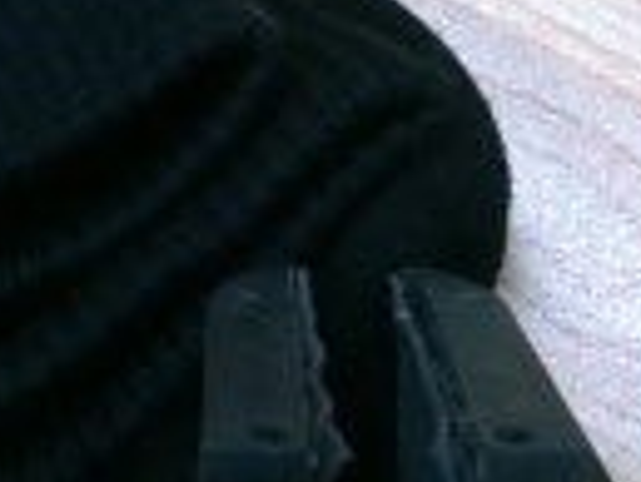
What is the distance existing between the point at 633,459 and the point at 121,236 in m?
0.062

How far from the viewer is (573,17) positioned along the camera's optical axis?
0.136 metres

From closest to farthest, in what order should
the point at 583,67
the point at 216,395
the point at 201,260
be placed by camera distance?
the point at 216,395 → the point at 201,260 → the point at 583,67

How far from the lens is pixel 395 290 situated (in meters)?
0.093

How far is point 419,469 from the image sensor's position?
0.079 m

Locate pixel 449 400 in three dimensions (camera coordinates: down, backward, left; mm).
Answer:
(11, -76, -9)

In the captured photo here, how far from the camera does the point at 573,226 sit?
12.9 centimetres

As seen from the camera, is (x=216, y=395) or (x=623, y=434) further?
(x=623, y=434)

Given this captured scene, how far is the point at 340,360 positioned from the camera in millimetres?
102

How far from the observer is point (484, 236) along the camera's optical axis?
11.1 centimetres

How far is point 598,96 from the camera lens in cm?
13.3

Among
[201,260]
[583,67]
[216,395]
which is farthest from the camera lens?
[583,67]

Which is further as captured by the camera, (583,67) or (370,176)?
(583,67)

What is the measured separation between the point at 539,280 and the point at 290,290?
0.158ft

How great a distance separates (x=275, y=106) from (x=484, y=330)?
0.037m

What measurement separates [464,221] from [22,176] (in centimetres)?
4.4

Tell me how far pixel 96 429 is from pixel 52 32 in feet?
0.140

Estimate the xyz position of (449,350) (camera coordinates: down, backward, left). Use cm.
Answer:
(0.8, -8.0, -0.9)

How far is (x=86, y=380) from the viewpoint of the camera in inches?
4.07

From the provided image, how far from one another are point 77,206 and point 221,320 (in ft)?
0.098

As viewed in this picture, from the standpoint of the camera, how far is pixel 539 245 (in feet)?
0.425

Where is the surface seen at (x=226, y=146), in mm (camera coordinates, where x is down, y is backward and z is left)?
(-9, -107, 9)
